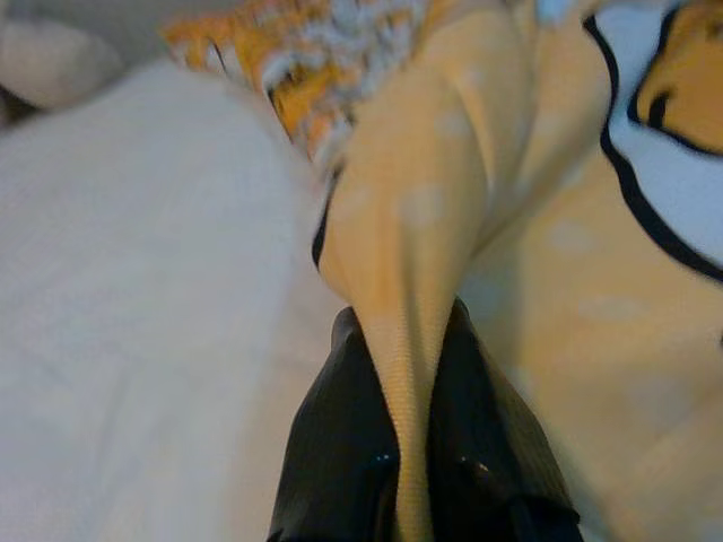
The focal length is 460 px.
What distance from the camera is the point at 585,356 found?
0.302 feet

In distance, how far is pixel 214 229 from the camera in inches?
15.93

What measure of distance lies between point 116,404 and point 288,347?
0.388 ft

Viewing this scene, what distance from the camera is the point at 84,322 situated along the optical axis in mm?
370

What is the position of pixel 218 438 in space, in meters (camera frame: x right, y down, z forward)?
(-0.077, 0.089, 0.243)

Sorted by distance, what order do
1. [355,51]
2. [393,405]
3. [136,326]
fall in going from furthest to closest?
[355,51] → [136,326] → [393,405]

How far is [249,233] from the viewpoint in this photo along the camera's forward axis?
0.380 metres

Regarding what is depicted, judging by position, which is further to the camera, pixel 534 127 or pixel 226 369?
pixel 226 369

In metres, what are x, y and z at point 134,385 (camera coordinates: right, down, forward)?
(-0.147, 0.073, 0.295)

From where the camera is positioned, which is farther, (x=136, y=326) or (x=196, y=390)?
(x=136, y=326)

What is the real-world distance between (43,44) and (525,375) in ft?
3.551

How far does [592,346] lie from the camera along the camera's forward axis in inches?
3.64

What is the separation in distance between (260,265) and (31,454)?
0.183 m

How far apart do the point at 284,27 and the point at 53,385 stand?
637 mm

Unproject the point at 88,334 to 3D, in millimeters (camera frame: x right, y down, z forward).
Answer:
(-213, 49, 354)

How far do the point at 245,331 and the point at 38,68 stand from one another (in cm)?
88.3

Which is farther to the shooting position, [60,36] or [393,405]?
[60,36]

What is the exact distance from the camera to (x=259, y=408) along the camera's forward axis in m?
0.248

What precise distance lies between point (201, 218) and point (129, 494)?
0.253 meters

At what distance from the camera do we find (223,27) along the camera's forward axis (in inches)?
34.17

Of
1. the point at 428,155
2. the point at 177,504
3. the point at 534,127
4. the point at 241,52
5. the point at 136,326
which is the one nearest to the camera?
the point at 428,155

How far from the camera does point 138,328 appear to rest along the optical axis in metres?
0.338

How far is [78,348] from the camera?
13.63 inches
